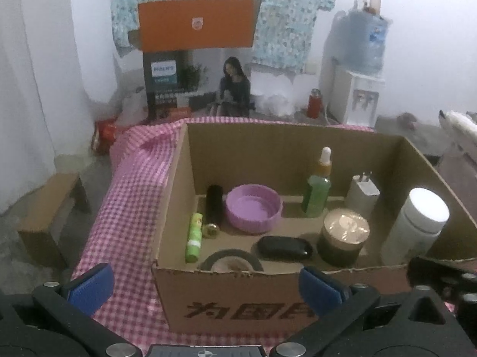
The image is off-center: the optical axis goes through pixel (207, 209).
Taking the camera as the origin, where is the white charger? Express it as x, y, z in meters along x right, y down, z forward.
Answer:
(0.196, -0.014, 0.322)
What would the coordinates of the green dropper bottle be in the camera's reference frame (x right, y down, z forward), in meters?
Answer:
(0.136, -0.015, 0.332)
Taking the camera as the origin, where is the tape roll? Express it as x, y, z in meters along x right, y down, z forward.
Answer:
(0.025, 0.063, 0.294)
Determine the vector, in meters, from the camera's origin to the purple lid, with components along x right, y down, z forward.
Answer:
(0.059, 0.008, 0.361)
